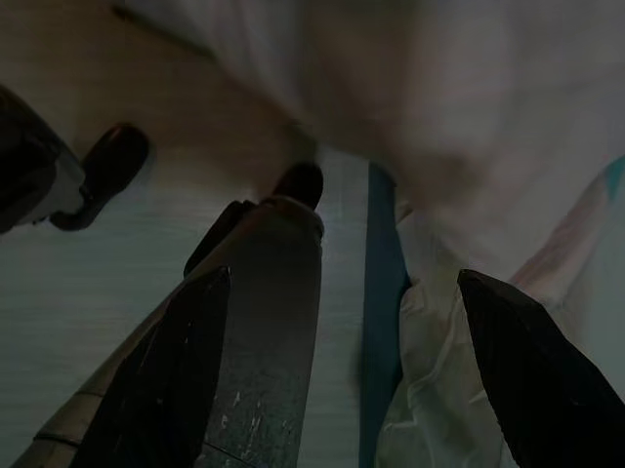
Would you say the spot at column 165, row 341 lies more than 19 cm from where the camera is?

no

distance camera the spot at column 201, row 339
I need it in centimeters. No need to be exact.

9 cm

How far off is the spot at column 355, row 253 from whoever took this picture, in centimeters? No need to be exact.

61 cm

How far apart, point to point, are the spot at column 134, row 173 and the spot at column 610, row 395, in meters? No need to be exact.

0.63 m

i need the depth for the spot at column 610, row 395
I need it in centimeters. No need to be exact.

7 cm

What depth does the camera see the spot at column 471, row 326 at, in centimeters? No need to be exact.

11 cm

